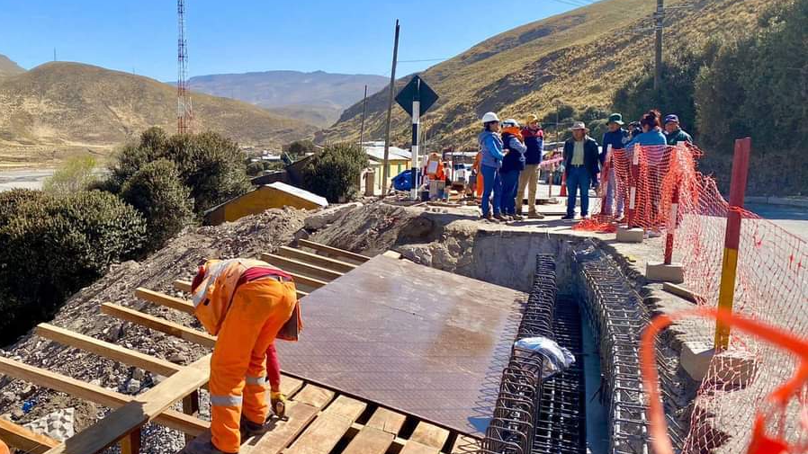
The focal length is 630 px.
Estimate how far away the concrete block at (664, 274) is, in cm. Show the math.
Edge pixels: (645, 271), (684, 274)
True span ~ 39.6 cm
Span in the image = sqrt((684 - 645)**2 + (274 - 271)**2) = 39 px
Depth = focal length * true span / span in the image = 630 * 39.6 / 39 = 639.7 cm
